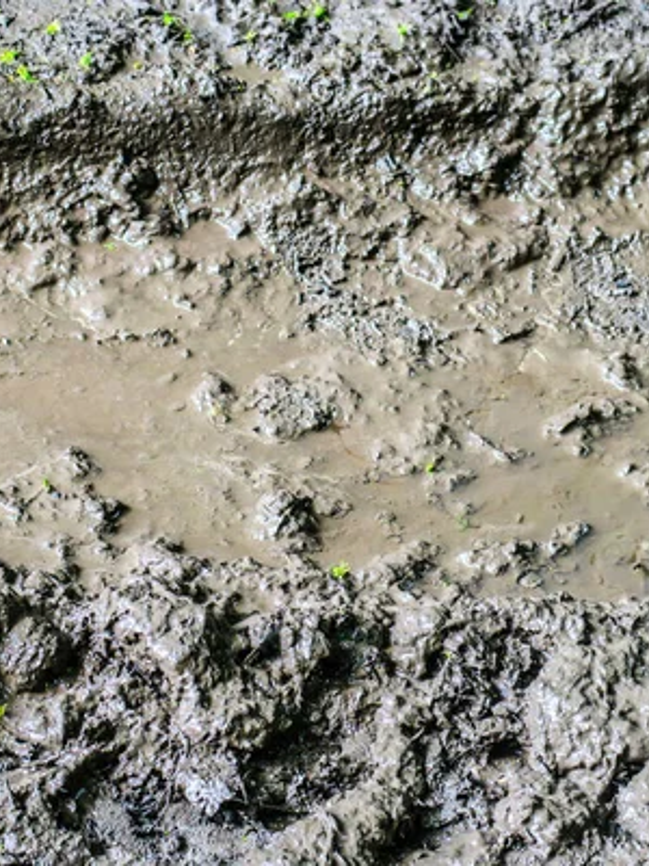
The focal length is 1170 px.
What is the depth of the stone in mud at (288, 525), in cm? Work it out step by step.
Edge pixels: (256, 520), (319, 520)
Real size ~ 24.1 cm
Size in pixels = 319 - 256 = 63 px
Depth = focal length * real size / size in pixels = 1170 * 24.1 / 63 = 447.6 cm
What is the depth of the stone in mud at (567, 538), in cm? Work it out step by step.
Edge pixels: (546, 556), (587, 522)
Real size ~ 20.8 cm
Size in pixels = sqrt((587 - 546)**2 + (556 - 522)**2) = 53 px
Depth = focal length * real size / size in pixels = 1170 * 20.8 / 53 = 459.2 cm
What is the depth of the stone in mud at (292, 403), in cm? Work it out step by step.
Edge pixels: (249, 407), (336, 407)
Real size ~ 35.9 cm
Size in pixels = 336 - 249 = 87 px
Depth = focal length * real size / size in pixels = 1170 * 35.9 / 87 = 482.8 cm
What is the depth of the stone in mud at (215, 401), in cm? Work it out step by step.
Edge pixels: (191, 391), (231, 418)
Real size ~ 20.2 cm
Size in pixels = sqrt((231 - 191)**2 + (418 - 391)**2) = 48 px
Depth = focal length * real size / size in pixels = 1170 * 20.2 / 48 = 492.4 cm
